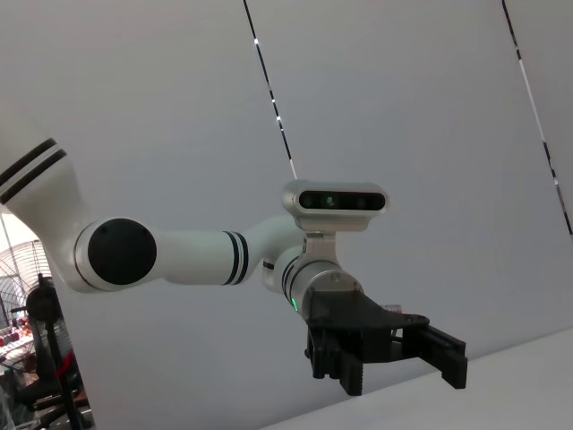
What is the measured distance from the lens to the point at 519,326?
880 mm

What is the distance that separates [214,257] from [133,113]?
1.427 feet

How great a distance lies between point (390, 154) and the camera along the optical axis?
0.874 meters

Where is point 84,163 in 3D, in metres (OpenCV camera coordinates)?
(-0.322, -0.082, 0.846)

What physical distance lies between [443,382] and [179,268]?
0.499m

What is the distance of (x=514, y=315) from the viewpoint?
88.0cm

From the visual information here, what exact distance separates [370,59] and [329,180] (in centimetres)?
20.4

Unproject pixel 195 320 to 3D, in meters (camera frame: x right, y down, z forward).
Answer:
(-0.156, 0.167, 0.873)

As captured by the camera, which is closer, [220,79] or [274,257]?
[274,257]

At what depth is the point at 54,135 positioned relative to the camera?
851 millimetres

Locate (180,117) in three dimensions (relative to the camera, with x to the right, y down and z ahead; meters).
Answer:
(-0.176, -0.155, 0.855)

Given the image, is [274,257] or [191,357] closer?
[274,257]

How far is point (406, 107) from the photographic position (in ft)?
2.867

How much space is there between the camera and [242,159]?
860 mm

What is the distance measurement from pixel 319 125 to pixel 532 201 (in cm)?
36.4

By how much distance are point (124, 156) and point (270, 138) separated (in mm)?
231

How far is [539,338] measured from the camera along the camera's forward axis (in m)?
0.879

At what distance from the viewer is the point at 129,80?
2.791ft

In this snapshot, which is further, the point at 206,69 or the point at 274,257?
the point at 206,69

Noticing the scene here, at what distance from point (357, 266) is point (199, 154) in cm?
31.1

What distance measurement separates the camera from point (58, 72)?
84.6 centimetres
